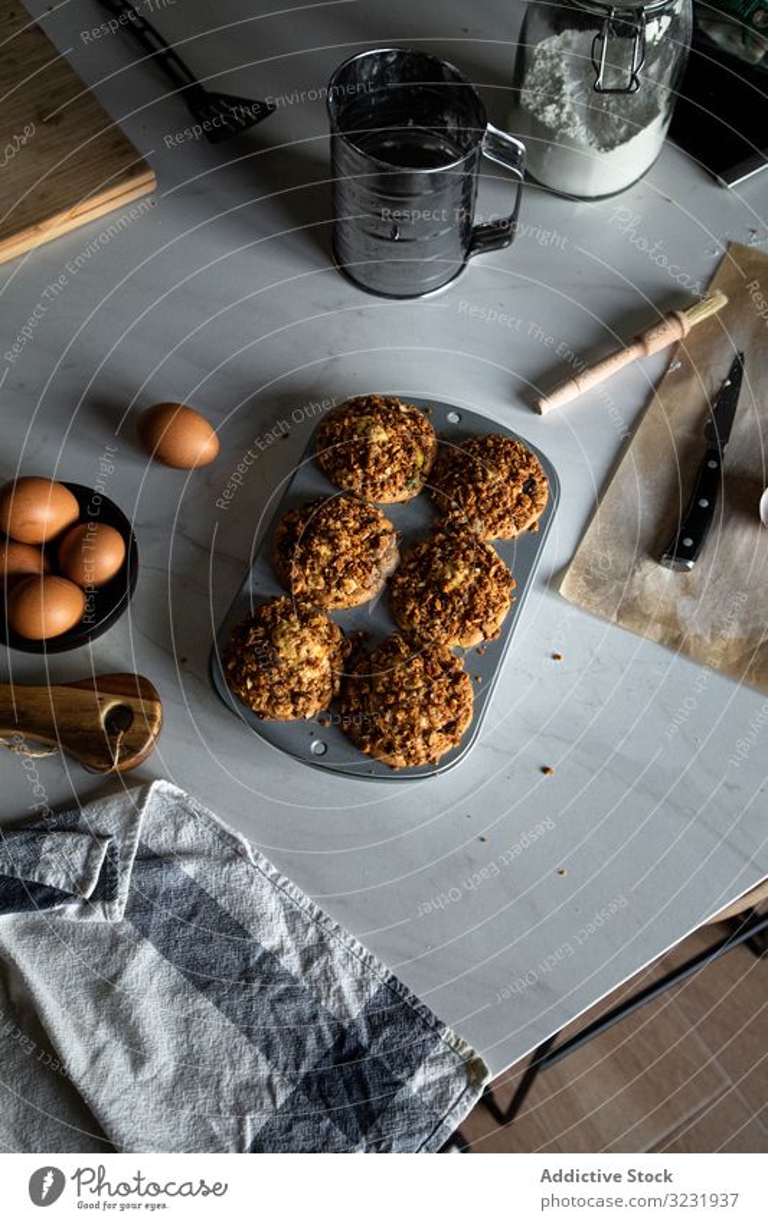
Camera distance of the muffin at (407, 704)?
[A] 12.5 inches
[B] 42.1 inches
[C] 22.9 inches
B

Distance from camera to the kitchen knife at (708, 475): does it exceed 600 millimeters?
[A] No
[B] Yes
B

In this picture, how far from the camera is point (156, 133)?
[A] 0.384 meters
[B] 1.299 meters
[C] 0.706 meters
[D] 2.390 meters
B

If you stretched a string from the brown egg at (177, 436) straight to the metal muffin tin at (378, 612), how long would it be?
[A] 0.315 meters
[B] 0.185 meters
B

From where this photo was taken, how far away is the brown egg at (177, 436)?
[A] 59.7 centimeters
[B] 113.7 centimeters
B

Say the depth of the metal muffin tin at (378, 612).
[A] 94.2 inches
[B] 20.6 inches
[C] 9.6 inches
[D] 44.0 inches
D

